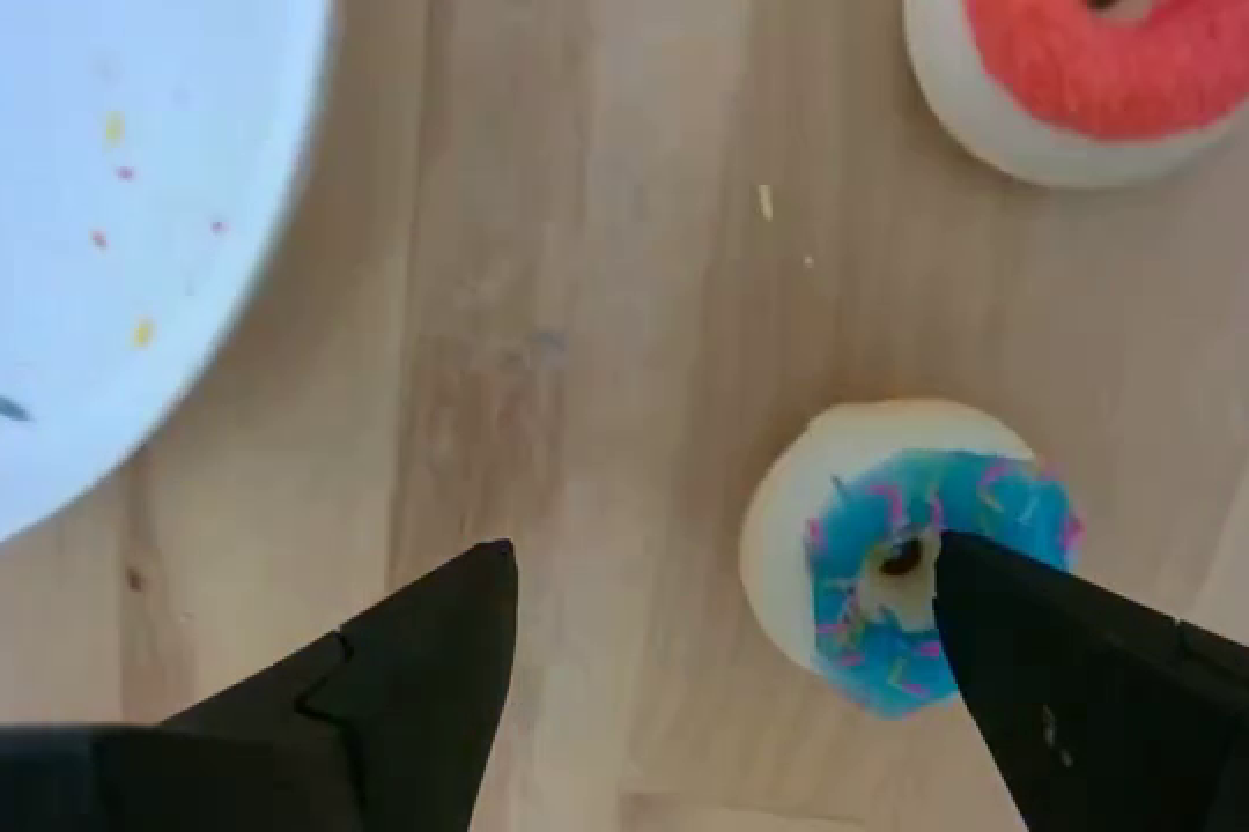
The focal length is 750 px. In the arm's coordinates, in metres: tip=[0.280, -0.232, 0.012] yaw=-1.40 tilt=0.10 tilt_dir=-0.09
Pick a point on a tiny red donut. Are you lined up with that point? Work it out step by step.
Tiny red donut: pixel (1132, 68)
Where the gripper would land: (699, 484)
Offset right in the picture ≈ 0.055 m
Offset up in the picture ≈ 0.067 m
Picture right, in the arm's axes = (cos(yaw), sin(yaw)) = (cos(-1.40), sin(-1.40)) = (0.170, -0.985)
Picture up, in the arm's axes = (-sin(yaw), cos(yaw)) = (0.985, 0.170)
Move = offset right × picture right + offset up × picture up = 0.055 × (0.170, -0.985) + 0.067 × (0.985, 0.170) = (0.075, -0.043) m
Goal = tip + move = (0.280, -0.232) + (0.075, -0.043) = (0.355, -0.275) m
Distance to move = √(0.075² + (-0.043)²) = 0.086 m
Lined up (within 0.02 m)? 0.086 ≥ 0.02, so no
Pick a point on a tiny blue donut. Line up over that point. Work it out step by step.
Tiny blue donut: pixel (896, 576)
Where the gripper would land: (699, 484)
Offset right in the picture ≈ 0.028 m
Offset up in the picture ≈ -0.006 m
Picture right, in the arm's axes = (cos(yaw), sin(yaw)) = (cos(-1.40), sin(-1.40)) = (0.170, -0.985)
Picture up, in the arm's axes = (-sin(yaw), cos(yaw)) = (0.985, 0.170)
Move = offset right × picture right + offset up × picture up = 0.028 × (0.170, -0.985) + (-0.006) × (0.985, 0.170) = (-0.001, -0.029) m
Goal = tip + move = (0.280, -0.232) + (-0.001, -0.029) = (0.279, -0.261) m
Distance to move = √((-0.001)² + (-0.029)²) = 0.029 m
Lined up before the move (within 0.02 m)? 0.029 ≥ 0.02, so no
